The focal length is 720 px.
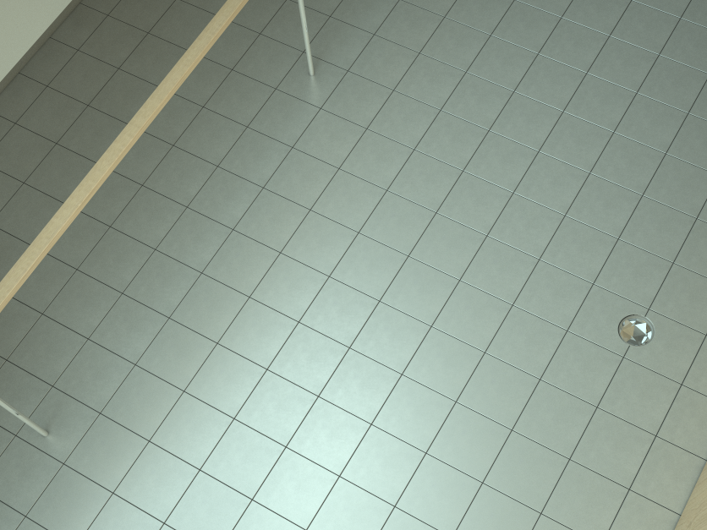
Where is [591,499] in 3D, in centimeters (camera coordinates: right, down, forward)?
(117, 112, 334)

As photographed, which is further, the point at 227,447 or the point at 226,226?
the point at 226,226

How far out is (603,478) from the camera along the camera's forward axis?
11.1 ft

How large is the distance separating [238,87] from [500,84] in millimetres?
1593

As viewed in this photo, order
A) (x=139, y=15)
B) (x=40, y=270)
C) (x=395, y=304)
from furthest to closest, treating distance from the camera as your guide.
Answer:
1. (x=139, y=15)
2. (x=40, y=270)
3. (x=395, y=304)

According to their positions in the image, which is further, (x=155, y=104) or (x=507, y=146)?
(x=507, y=146)

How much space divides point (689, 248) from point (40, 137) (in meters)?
3.87

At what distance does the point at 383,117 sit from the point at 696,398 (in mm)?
2445

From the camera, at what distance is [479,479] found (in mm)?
3437

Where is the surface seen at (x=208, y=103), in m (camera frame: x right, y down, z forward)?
(-0.88, -0.93, 4.87)

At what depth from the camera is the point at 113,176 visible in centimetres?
463

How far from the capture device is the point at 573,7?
5080mm

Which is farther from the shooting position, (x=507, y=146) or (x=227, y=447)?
(x=507, y=146)

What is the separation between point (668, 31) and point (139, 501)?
4.19 m

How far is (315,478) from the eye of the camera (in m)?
3.51

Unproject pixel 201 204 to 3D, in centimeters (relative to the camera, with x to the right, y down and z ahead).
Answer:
(-88, -32, 447)

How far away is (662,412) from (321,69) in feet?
9.57

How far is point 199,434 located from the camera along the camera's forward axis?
3.68m

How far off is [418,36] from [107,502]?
339cm

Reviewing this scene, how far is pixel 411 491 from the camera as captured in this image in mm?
3428

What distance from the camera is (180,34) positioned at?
17.0 feet

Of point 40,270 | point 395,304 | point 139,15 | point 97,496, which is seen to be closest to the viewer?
point 97,496

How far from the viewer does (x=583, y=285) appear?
400cm
